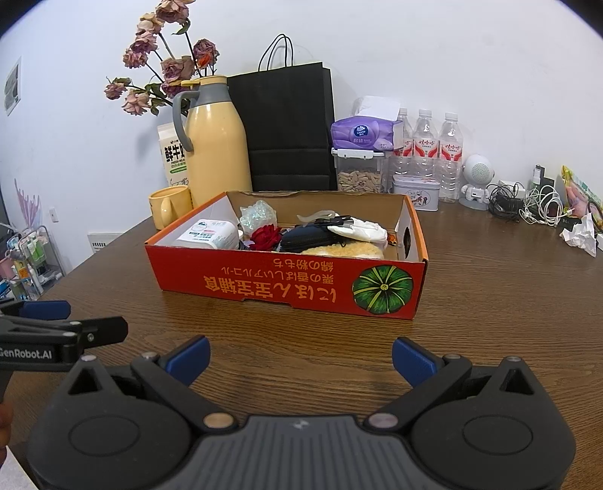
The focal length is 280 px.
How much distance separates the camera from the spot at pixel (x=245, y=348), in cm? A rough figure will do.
Looks like 26 centimetres.
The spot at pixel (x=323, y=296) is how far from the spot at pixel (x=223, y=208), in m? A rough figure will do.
Somewhere around 0.29 metres.
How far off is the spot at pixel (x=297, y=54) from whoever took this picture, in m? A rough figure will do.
Approximately 0.55 metres.
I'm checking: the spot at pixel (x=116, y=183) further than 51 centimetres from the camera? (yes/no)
Yes.
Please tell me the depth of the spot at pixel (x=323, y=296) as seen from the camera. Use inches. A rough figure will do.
It's about 11 inches away.
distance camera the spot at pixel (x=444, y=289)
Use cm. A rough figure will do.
32 centimetres or so.
